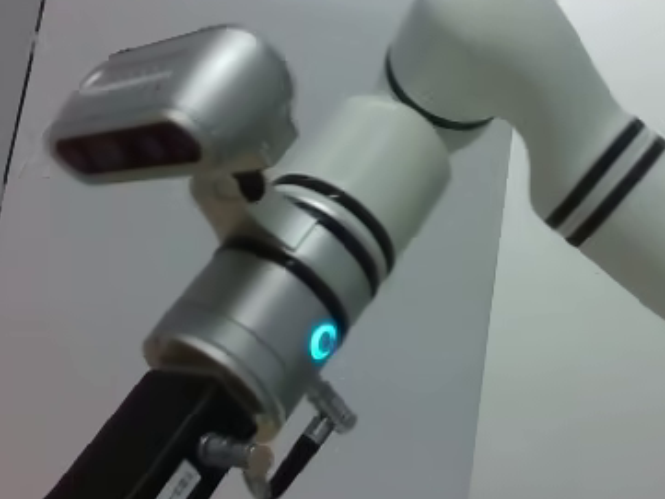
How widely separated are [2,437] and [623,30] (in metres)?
1.84

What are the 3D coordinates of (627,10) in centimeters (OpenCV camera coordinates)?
(62.6, -51.0, 238.0)

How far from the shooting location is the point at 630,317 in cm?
257.9

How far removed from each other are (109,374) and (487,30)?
475 millimetres

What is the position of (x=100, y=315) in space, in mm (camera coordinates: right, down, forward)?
(-185, 53, 897)

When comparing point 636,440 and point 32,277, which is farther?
point 636,440

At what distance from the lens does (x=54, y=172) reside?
3.044 feet

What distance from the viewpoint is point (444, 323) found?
2.858ft

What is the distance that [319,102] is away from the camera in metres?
0.92

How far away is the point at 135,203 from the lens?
3.004 feet

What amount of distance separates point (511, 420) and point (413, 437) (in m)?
1.75

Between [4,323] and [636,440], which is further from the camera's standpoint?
[636,440]

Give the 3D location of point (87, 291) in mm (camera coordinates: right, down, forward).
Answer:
(-196, 34, 903)

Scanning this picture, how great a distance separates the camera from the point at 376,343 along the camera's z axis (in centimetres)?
87.2

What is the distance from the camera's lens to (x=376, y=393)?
0.86 metres

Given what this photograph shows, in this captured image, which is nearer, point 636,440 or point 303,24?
point 303,24

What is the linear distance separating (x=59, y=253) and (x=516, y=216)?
6.099 ft

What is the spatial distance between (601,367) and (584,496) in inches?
11.32

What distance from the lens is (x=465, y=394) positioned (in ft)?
2.81

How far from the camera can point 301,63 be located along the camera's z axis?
3.045 ft

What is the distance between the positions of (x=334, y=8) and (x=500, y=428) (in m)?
1.77
